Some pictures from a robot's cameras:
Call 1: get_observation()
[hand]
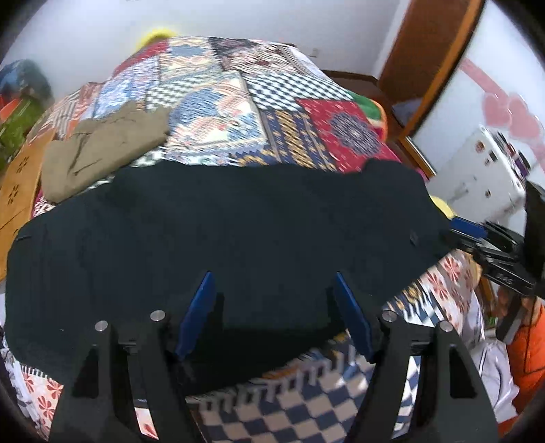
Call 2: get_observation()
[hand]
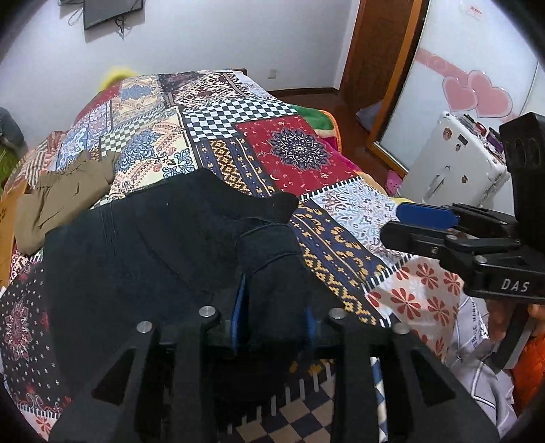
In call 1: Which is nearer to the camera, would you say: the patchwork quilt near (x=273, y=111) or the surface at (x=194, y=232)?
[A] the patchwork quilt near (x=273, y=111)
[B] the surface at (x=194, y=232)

B

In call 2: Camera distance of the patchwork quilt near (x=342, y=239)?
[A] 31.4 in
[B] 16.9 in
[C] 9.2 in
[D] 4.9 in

C

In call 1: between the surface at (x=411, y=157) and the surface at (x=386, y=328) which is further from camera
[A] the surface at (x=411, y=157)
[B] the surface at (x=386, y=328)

A

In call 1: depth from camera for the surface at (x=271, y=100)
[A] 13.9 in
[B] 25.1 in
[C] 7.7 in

A

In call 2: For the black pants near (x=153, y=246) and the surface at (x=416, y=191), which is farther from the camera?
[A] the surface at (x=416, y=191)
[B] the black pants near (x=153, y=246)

A

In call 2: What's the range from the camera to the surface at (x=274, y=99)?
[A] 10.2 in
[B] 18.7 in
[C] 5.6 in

B

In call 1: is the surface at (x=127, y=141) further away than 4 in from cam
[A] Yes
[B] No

A

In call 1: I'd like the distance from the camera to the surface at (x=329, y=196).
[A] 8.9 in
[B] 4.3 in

A

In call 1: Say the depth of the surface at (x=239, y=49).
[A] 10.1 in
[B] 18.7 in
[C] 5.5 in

B

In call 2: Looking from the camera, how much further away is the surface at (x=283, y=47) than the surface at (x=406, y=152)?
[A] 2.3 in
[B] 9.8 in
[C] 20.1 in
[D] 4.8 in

B

